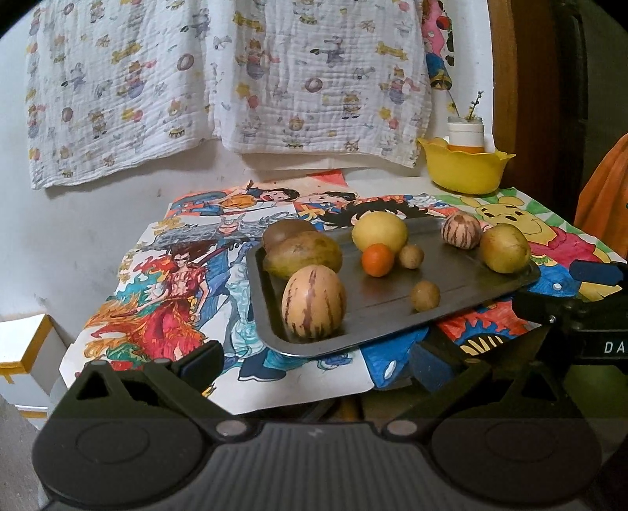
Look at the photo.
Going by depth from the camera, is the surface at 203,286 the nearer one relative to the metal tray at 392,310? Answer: no
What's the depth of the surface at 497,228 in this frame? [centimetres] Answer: 26
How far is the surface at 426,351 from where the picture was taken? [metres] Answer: 0.12
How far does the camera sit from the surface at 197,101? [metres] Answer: 0.47
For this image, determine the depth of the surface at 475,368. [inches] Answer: 3
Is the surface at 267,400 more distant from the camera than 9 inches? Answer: no
